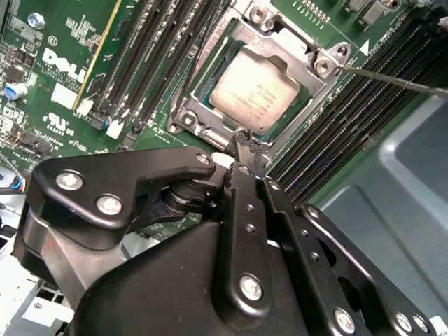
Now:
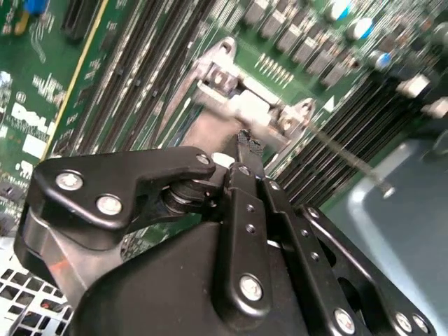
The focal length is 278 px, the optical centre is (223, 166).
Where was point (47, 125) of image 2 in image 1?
[77, 73]
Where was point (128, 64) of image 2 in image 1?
[165, 3]
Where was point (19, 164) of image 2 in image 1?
[46, 116]
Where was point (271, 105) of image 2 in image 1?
[308, 45]
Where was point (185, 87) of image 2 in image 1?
[222, 27]
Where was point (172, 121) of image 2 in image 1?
[206, 66]
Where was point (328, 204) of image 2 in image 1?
[358, 158]
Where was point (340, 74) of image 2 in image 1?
[379, 12]
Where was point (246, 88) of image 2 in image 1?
[284, 26]
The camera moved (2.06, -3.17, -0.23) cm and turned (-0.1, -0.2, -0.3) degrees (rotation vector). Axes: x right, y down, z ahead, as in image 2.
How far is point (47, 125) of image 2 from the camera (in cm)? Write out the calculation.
In image 1: (77, 73)
Lens distortion: small
Corrected for the turn = (77, 73) rotated by (0.1, 0.2, 0.3) degrees = (79, 72)
Disparity in y = 72 - 125 = -53 px
Pixels from centre = 72 - 166 = -94 px
Depth = (focal length * move down - pixels from centre * move ahead) / disparity = (278 * (-3.17) - (-94) * (-0.23)) / (-53) = (-881.26 - 21.62) / (-53) = -902.88 / (-53) = 17.0 cm
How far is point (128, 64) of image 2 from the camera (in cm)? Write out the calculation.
In image 1: (165, 3)
Lens distortion: small
Corrected for the turn = (165, 3) rotated by (0.1, 0.2, 0.3) degrees = (167, 2)
Disparity in y = 2 - 64 = -62 px
Pixels from centre = 2 - 166 = -164 px
Depth = (focal length * move down - pixels from centre * move ahead) / disparity = (278 * (-3.17) - (-164) * (-0.23)) / (-62) = (-881.26 - 37.72) / (-62) = -918.98 / (-62) = 14.8 cm
